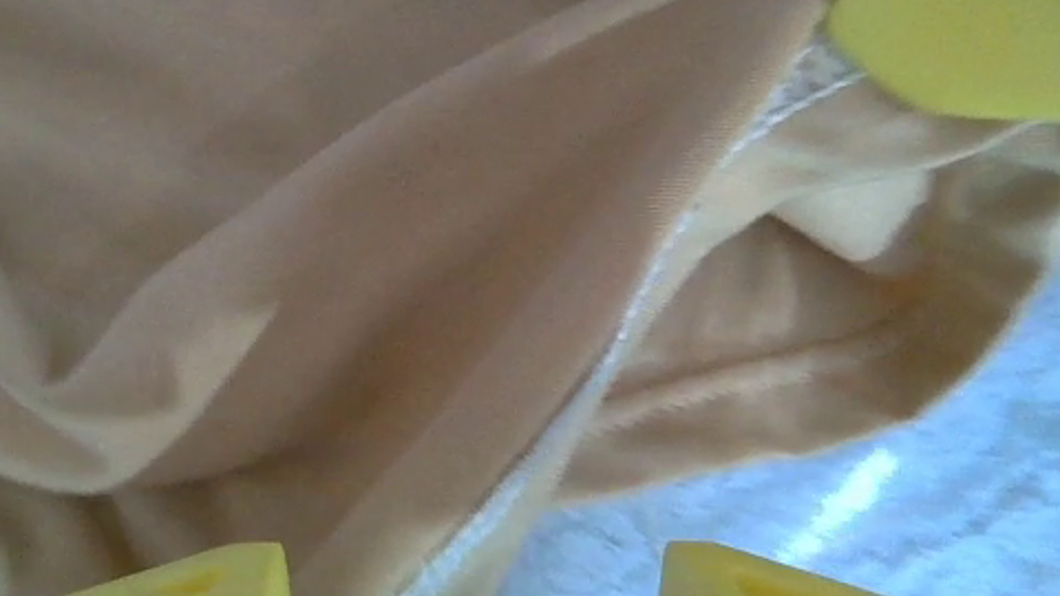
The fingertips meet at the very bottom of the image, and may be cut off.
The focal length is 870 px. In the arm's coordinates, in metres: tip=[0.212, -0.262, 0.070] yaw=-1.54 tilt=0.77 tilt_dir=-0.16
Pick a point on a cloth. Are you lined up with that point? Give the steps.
Cloth: pixel (277, 142)
Going straight down, the gripper lands at: (465, 589)
Offset right in the image ≈ -0.027 m
Offset up in the image ≈ 0.074 m
Image right, in the arm's axes = (cos(yaw), sin(yaw)) = (cos(-1.54), sin(-1.54)) = (0.031, -1.000)
Image up, in the arm's axes = (-sin(yaw), cos(yaw)) = (1.000, 0.031)
Move = offset right × image right + offset up × image up = -0.027 × (0.031, -1.000) + 0.074 × (1.000, 0.031) = (0.073, 0.029) m
Target = tip + move = (0.212, -0.262) + (0.073, 0.029) = (0.285, -0.233) m
Distance to move = √(0.073² + 0.029²) = 0.079 m
Lined up (within 0.02 m)? 0.079 ≥ 0.02, so no
